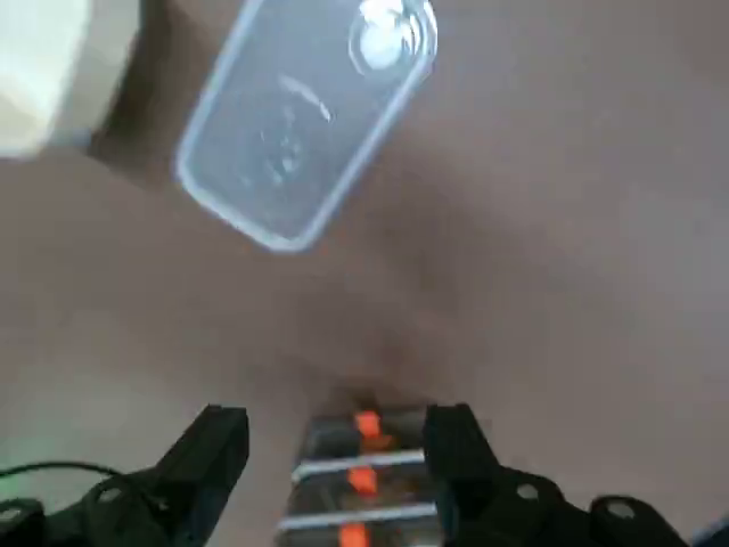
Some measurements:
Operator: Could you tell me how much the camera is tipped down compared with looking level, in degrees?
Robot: roughly 67 deg
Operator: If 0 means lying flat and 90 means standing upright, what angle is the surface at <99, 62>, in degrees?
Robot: roughly 85 deg
